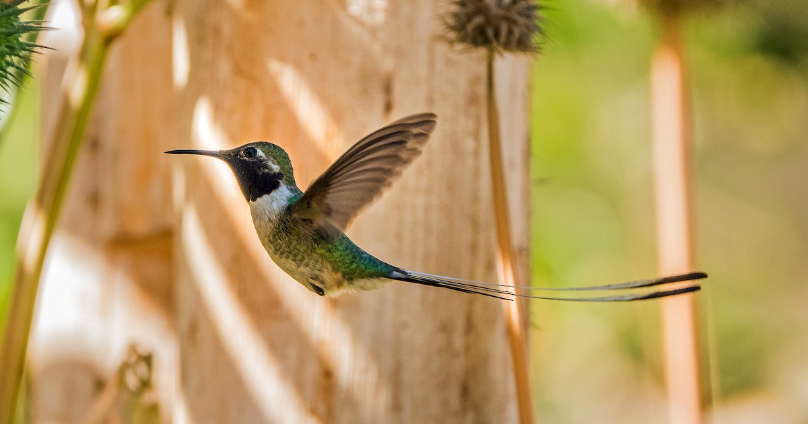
how far away is the hummingbird from the camera in this shot

From the viewpoint of this photo, the hummingbird is 286 mm away.

Measure longest side of the hummingbird.

Measured end to end, the hummingbird is approximately 129 mm.

